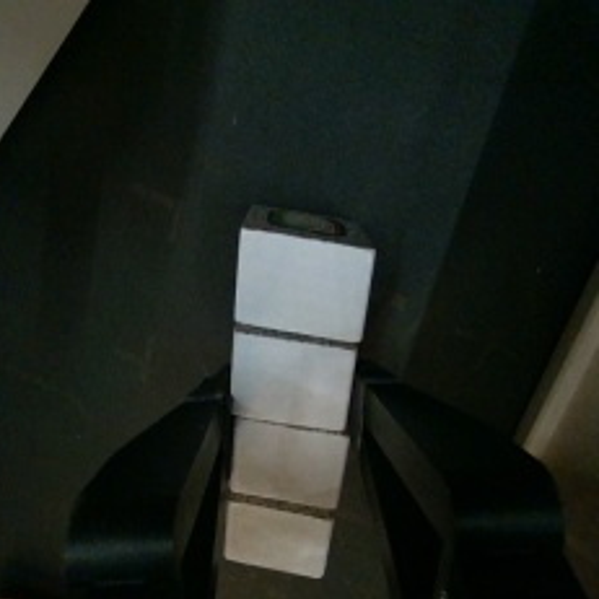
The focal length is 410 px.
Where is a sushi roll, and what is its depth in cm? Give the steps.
Position in the image: (296, 351)
Endpoints: (231, 383), (349, 400)
Size in the image = sqrt((349 - 231)^2 + (400 - 383)^2) = 119 px
Actual size: about 3.6 cm
Distance from the camera = focal length * actual size / size in the image = 410 * 3.6 / 119 = 12.4 cm
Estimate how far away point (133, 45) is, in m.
0.14
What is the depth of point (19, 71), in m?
0.12
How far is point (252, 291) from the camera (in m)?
0.12
